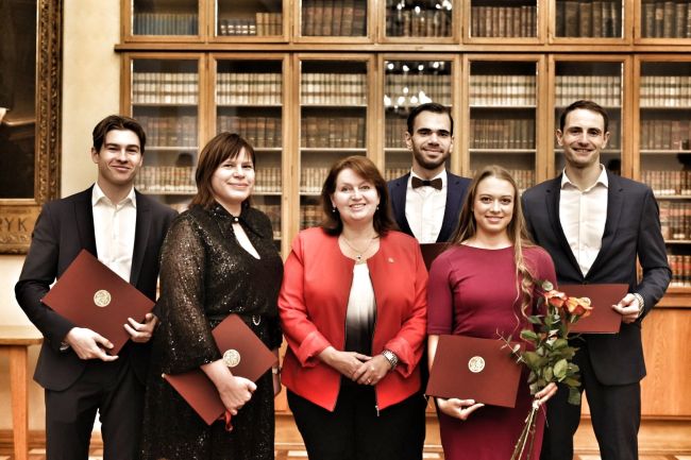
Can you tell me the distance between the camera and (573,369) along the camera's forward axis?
7.17 ft

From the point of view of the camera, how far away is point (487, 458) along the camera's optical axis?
7.80 ft

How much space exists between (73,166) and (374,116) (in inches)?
78.2

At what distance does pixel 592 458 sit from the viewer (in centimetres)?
441

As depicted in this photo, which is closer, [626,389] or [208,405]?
[208,405]

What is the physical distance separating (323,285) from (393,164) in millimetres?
2453

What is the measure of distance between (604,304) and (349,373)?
3.28ft

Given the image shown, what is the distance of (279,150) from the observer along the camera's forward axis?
4.80m

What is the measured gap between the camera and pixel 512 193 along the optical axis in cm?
248

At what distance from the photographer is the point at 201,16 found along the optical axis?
473 centimetres

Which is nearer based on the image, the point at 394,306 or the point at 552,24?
the point at 394,306

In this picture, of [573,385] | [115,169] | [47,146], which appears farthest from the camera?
[47,146]

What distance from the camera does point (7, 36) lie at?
179 inches

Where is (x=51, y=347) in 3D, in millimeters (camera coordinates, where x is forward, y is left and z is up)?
(2568, 1045, -419)

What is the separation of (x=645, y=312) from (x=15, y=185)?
3.72m

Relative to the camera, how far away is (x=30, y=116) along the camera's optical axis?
15.0 ft

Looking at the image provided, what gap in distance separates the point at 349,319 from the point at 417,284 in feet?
0.93

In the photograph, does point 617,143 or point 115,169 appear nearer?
point 115,169

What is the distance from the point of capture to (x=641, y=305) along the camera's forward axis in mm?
2748

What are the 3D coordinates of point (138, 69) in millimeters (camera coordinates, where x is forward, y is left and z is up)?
(4754, 1360, 1056)

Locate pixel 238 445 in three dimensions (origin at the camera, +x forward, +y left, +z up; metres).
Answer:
(2.37, 0.35, -0.71)

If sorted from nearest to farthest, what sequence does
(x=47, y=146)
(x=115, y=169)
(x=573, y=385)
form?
(x=573, y=385) < (x=115, y=169) < (x=47, y=146)

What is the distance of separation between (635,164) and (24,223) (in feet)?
12.8
